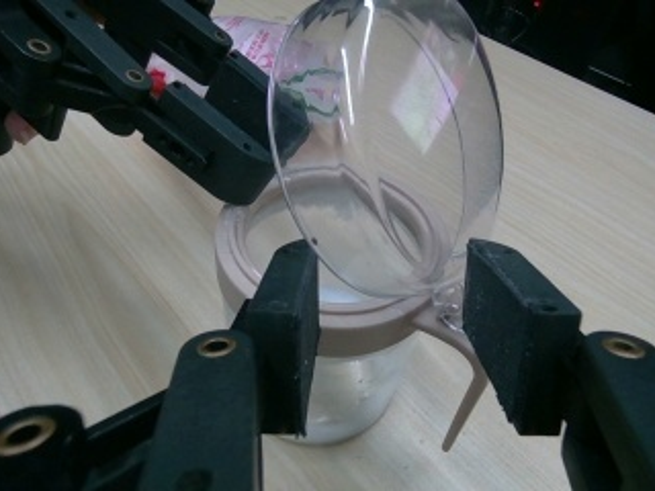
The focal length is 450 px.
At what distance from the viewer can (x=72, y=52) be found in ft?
0.427

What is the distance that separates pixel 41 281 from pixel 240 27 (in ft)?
0.796

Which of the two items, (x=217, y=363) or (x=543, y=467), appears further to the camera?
(x=543, y=467)

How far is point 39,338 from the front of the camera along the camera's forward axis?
0.713 ft

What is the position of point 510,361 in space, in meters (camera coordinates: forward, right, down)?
(0.075, 0.032, 0.020)

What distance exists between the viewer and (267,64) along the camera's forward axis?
1.117 ft

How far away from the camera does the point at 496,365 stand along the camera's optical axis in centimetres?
8.0

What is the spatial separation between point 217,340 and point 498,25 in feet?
6.744

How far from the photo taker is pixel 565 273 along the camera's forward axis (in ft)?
0.913

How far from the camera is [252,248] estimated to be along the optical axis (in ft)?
0.494

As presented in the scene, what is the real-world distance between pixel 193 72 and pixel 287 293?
13.1 centimetres

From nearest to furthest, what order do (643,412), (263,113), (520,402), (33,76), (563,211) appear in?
(643,412)
(520,402)
(33,76)
(263,113)
(563,211)

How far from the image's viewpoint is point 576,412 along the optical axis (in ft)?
0.216

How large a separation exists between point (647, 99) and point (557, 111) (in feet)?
5.416

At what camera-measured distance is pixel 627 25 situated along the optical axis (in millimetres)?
1704

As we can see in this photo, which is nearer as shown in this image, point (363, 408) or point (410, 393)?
point (363, 408)

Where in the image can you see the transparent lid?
(387, 144)

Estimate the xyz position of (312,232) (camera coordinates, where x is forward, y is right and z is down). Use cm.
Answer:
(10.9, -0.4, -0.3)
